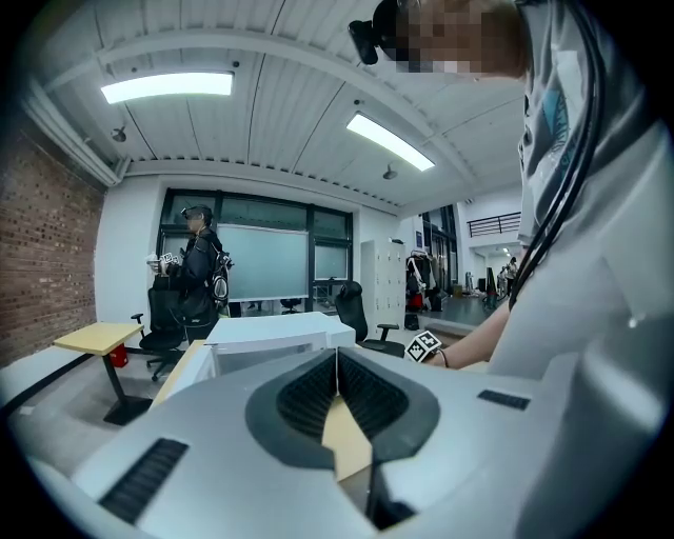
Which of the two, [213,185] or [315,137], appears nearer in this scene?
[315,137]

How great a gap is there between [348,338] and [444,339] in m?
2.831

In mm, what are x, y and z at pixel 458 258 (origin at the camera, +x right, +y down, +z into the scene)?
(4192, -451, 4780)

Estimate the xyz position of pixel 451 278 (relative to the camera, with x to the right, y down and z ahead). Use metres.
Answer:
(3.865, 0.246, 4.792)

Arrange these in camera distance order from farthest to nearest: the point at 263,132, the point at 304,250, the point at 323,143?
the point at 304,250
the point at 323,143
the point at 263,132

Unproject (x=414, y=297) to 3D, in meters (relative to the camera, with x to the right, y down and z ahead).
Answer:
(1.907, 0.659, 3.752)

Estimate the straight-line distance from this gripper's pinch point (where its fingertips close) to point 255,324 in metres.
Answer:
0.537

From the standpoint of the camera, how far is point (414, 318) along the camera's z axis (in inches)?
133.53

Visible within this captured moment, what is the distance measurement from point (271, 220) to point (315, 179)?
1.128m

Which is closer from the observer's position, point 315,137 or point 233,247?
point 315,137

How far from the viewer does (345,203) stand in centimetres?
315.0

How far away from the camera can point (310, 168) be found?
7.776 feet

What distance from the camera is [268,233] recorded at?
270.1cm

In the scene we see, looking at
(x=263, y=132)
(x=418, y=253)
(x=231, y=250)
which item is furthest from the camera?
(x=418, y=253)

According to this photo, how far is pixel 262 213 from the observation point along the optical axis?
106.31 inches

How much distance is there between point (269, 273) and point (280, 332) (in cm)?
248.0

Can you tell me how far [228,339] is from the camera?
1.223 feet

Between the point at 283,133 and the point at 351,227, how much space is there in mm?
2352

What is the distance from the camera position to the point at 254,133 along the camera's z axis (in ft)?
4.836

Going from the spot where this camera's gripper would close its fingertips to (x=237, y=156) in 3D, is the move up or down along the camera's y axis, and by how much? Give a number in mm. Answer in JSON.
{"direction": "up", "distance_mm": 1771}

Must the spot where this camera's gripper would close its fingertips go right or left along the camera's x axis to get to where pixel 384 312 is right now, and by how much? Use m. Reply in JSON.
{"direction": "right", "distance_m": 0.903}

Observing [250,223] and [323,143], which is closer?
[323,143]

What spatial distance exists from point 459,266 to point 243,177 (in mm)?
6471

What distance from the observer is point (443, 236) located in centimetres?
471.7

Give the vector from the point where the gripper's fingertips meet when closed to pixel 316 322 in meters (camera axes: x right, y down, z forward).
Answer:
(-0.095, 0.148, 0.492)

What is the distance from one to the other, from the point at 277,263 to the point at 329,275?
108.2 centimetres

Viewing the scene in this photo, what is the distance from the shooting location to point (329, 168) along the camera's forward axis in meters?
2.404
